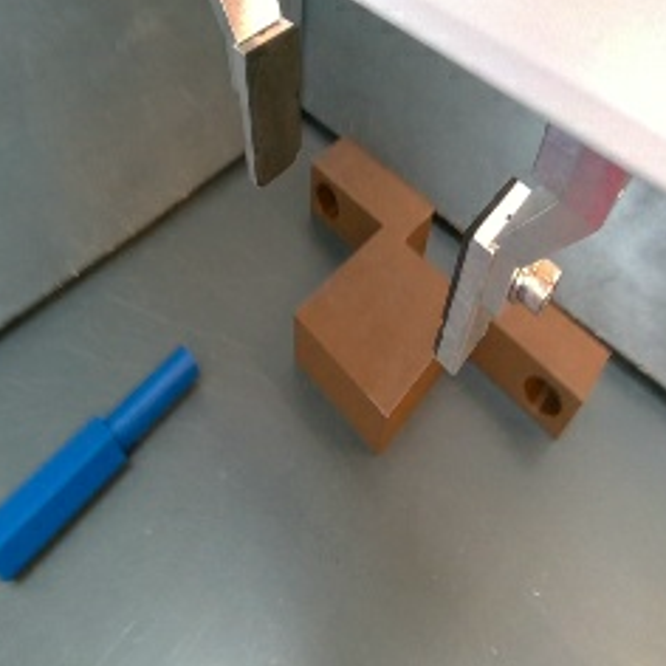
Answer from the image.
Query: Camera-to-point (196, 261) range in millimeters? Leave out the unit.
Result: 270
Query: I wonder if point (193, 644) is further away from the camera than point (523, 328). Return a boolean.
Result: False
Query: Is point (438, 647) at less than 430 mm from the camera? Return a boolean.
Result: True
